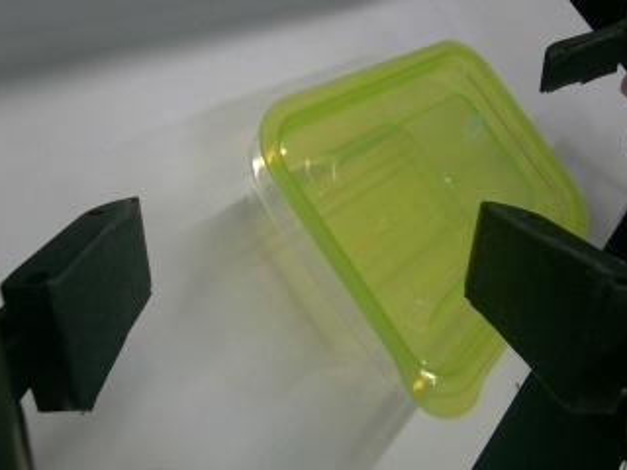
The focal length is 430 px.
Farther one, the spot at (269, 55) or the spot at (100, 220)?
spot at (269, 55)
Of the yellow-green lid located at (412, 214) and the spot at (110, 343), which sits deeper in the scene?
yellow-green lid located at (412, 214)
Find the distance between the spot at (167, 44) and the yellow-green lid located at (412, 214). I need it in millimetres. Just the number.
145
Distance from camera: which is greater, the spot at (447, 261) or the spot at (167, 44)?
spot at (447, 261)
